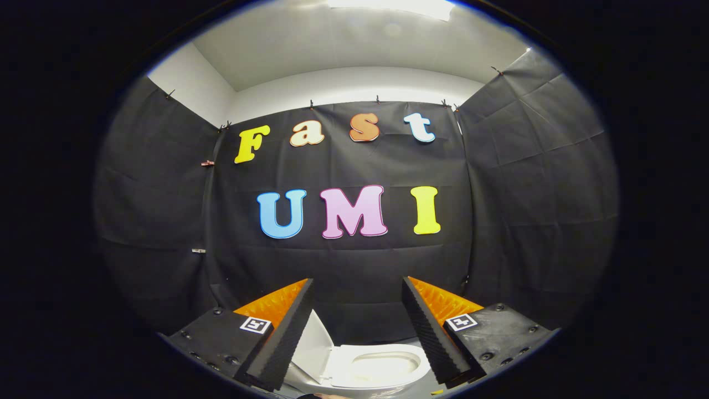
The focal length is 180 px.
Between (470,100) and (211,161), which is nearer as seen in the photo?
(470,100)

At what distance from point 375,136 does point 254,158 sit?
2.741 ft

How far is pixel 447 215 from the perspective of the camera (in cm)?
93.5

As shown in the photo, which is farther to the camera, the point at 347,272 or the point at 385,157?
the point at 385,157

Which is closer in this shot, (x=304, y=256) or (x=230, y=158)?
(x=304, y=256)

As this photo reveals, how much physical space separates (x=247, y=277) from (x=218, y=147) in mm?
1241

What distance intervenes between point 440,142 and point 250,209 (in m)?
1.32

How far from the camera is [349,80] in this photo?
5.083 ft

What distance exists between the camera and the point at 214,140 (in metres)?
1.14

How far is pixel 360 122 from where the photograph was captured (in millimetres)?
1113

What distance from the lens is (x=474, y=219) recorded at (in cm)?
91.8

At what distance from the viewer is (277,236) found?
0.91m

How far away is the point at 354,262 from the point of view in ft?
2.88

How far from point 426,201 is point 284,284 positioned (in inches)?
37.04

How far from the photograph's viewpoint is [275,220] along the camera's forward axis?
0.94m

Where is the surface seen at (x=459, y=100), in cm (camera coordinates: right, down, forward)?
(97.1, -118.9, 126.9)

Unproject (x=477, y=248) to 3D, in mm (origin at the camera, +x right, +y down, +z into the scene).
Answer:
(684, 276, 873)
